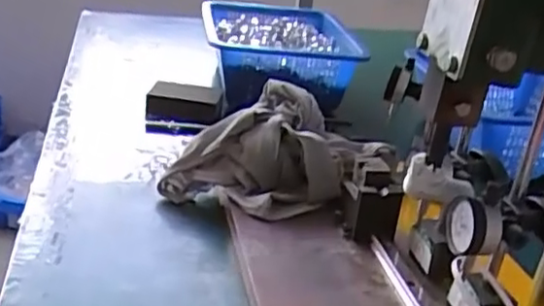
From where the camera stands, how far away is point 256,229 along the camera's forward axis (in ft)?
2.013

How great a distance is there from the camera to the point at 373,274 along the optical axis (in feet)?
1.803

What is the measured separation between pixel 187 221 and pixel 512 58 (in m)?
0.390

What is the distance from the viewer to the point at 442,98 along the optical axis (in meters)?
0.415

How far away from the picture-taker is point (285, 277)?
21.57 inches

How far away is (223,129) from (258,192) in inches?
2.92

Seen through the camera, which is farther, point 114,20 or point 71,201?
point 114,20

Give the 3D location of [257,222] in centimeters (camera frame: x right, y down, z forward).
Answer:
(-1.3, 6.6, 62.3)

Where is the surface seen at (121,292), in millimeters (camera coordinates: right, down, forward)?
(-121, 113, 536)

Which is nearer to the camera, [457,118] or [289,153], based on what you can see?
[457,118]

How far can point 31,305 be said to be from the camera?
1.679 feet

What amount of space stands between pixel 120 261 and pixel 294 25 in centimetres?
58.0

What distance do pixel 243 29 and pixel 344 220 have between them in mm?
515

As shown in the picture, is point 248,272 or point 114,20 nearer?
point 248,272

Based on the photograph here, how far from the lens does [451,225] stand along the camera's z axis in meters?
0.444

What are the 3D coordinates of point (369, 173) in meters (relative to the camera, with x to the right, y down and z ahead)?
(0.090, 0.019, 0.613)

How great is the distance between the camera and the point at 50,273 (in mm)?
558

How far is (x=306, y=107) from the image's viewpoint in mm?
697

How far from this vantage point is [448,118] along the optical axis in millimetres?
423

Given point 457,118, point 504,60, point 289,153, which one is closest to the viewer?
point 504,60

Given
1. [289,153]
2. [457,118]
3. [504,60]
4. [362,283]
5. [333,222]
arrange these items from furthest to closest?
1. [289,153]
2. [333,222]
3. [362,283]
4. [457,118]
5. [504,60]

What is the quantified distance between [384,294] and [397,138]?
0.688 ft

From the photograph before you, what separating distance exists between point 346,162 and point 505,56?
324mm
